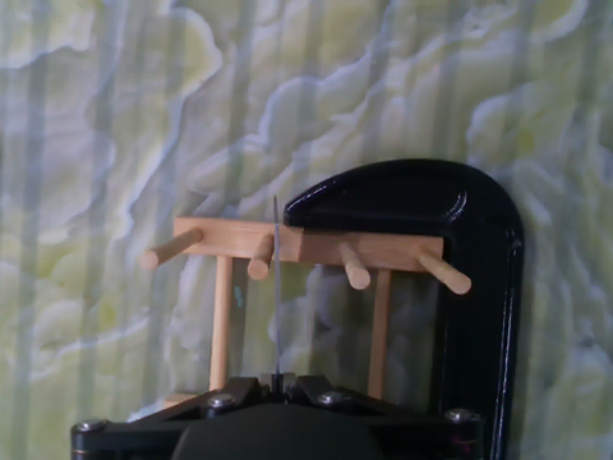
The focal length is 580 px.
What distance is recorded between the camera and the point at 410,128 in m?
0.34

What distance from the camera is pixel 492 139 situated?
341mm

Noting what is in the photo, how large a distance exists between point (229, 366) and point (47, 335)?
0.11 metres

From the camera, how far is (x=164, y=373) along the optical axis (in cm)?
35.5

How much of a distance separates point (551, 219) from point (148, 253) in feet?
0.77

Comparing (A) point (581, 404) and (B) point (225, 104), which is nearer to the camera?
(B) point (225, 104)

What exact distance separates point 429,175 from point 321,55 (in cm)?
9.3

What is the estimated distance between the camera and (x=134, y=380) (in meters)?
0.36

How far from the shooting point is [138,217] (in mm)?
345

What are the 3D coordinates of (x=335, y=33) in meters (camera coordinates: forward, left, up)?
(0.333, -0.017, 0.113)

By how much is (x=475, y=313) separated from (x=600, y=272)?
0.08 metres

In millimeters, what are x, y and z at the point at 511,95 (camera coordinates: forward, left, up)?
(338, -118, 78)

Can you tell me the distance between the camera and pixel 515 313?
343 millimetres

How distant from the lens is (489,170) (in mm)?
343

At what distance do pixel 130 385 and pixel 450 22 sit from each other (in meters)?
0.29

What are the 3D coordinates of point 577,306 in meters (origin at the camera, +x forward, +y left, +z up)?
(0.353, -0.162, -0.045)

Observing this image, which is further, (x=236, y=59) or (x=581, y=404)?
(x=581, y=404)

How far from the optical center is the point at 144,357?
1.162 feet

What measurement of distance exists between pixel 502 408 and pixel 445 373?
40 millimetres

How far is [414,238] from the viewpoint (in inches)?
13.05

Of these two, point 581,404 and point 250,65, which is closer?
point 250,65
